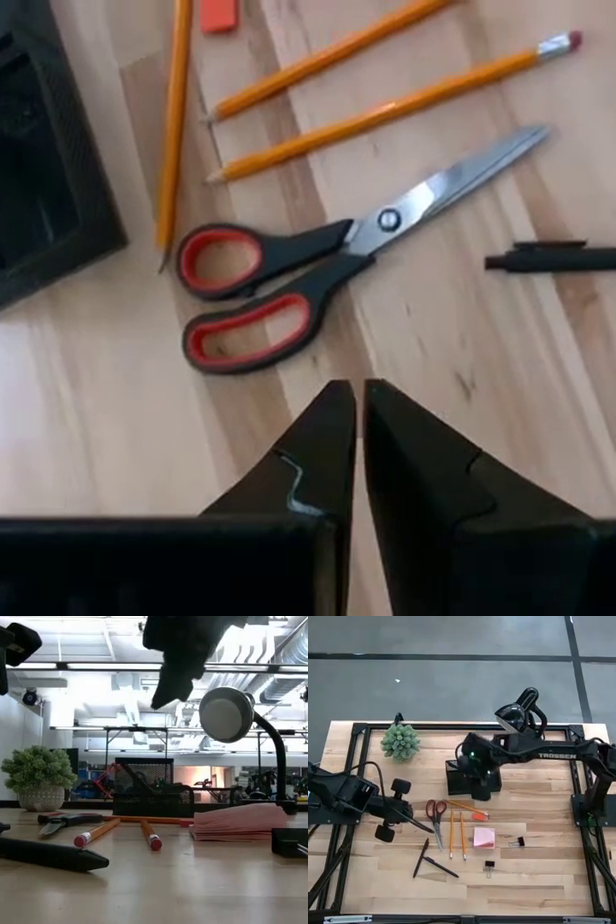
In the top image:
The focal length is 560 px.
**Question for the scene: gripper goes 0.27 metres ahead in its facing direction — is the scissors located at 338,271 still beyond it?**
no

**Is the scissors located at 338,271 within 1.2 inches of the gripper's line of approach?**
yes

